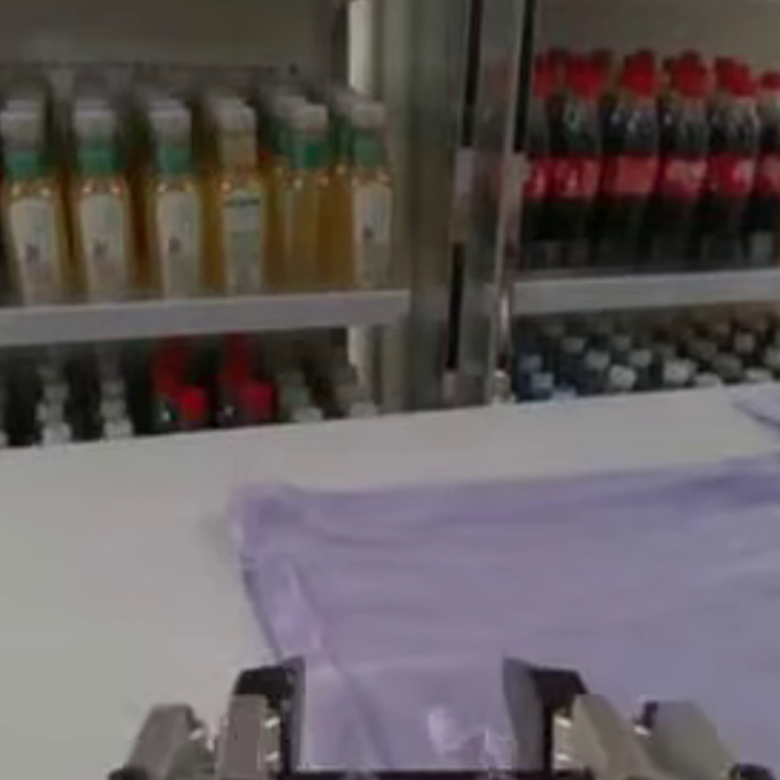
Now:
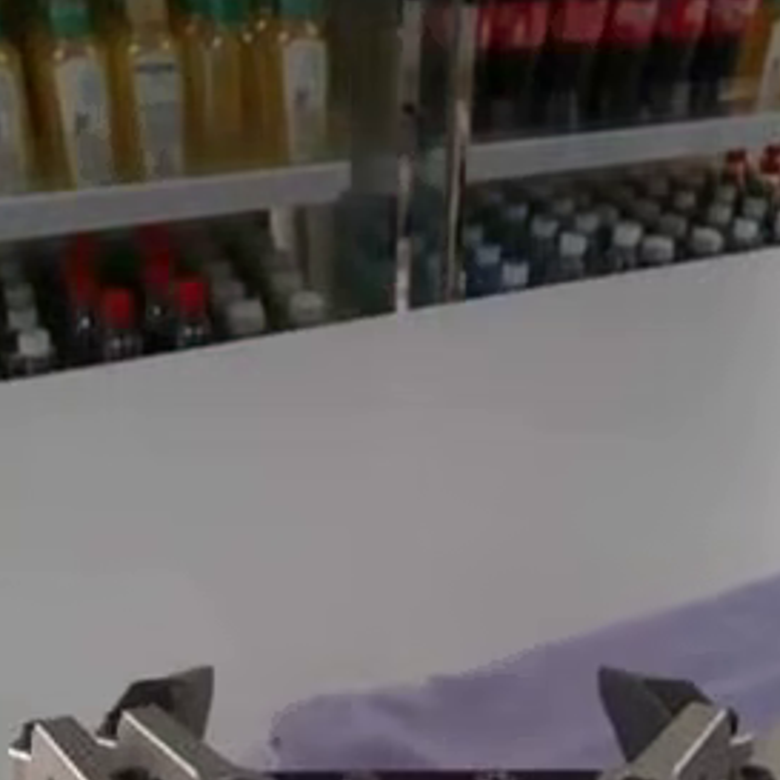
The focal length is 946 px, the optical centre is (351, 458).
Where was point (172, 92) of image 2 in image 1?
[256, 224]
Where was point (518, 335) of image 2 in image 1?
[478, 438]
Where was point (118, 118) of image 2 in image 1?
[208, 243]
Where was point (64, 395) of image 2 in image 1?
[94, 456]
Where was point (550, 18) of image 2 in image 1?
[602, 173]
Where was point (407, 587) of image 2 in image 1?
[312, 613]
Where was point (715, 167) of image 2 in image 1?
out of view
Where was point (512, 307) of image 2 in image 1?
[481, 415]
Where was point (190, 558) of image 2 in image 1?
[153, 578]
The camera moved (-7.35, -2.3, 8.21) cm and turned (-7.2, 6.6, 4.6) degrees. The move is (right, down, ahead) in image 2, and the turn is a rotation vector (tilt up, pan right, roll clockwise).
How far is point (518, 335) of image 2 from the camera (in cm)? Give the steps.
Match in image 1: (478, 438)
Lens distortion: small
Without the rotation = (478, 438) rotated by (7.2, -6.6, -4.6) degrees = (362, 313)
Disparity in x = 362 - 518 = -156 px
Pixels from centre = 362 - 351 = 11 px
Depth = (focal length * move right - pixels from centre * move ahead) / disparity = (946 * (-7.35) - 11 * 8.21) / (-156) = (-6953.1 - 90.31) / (-156) = -7043.41 / (-156) = 45.2 cm
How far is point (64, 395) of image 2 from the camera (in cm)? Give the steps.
Match in image 1: (94, 456)
Lens distortion: small
Without the rotation = (94, 456) rotated by (7.2, -6.6, -4.6) degrees = (-34, 360)
Disparity in x = -34 - 64 = -98 px
Pixels from centre = -34 - 351 = -385 px
Depth = (focal length * move right - pixels from centre * move ahead) / disparity = (946 * (-7.35) - (-385) * 8.21) / (-98) = (-6953.1 - (-3160.85)) / (-98) = -3792.25 / (-98) = 38.7 cm
